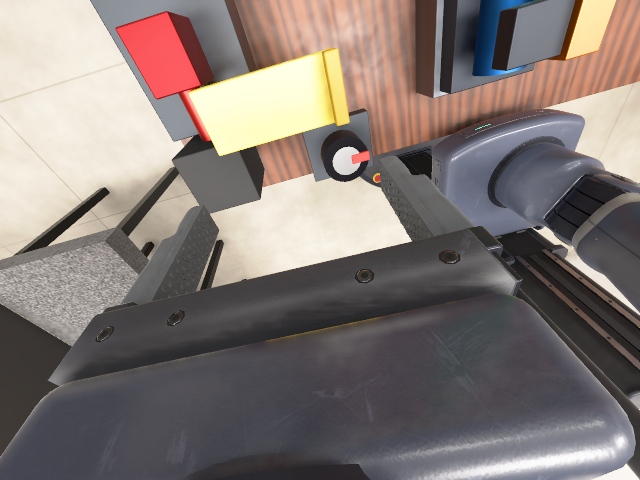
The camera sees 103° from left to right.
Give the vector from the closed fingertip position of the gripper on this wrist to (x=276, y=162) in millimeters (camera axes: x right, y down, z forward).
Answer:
(-84, -152, 431)

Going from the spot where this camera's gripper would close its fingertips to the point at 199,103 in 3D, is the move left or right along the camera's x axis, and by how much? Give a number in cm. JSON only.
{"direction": "left", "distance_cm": 11.3}

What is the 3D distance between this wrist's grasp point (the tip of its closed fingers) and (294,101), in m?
0.182

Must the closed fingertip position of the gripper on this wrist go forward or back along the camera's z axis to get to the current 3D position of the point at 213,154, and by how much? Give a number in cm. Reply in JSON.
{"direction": "forward", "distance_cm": 18.4}

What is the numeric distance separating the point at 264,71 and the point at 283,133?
63mm

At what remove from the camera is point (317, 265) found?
69mm

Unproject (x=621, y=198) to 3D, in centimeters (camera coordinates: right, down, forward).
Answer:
(40.3, -5.6, 34.0)

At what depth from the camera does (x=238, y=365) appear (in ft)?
0.169

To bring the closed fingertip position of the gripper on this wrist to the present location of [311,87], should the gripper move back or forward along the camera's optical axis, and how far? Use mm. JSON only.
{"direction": "forward", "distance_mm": 123}

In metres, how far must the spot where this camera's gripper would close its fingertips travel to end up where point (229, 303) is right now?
0.097

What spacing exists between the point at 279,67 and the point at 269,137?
0.071 m

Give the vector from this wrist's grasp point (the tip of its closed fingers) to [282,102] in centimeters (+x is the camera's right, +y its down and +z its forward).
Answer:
(-2.6, -12.6, 12.8)

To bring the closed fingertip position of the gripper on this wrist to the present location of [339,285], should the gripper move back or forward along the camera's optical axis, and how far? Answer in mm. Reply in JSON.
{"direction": "back", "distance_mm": 91}

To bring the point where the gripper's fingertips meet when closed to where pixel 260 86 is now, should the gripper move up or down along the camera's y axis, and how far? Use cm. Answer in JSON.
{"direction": "up", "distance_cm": 13.7}

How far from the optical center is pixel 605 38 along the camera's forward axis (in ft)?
1.681

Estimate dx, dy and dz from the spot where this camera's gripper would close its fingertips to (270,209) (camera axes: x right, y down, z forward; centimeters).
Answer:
(-28.4, -15.9, 138.3)

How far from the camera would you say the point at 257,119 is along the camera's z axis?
0.946 ft

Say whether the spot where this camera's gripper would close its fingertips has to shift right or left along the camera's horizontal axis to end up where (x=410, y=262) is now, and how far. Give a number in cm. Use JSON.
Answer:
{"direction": "right", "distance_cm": 3.8}

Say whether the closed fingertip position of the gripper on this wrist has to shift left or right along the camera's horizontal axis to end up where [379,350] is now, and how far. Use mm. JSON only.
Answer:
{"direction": "right", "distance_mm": 27}

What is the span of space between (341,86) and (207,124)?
153mm
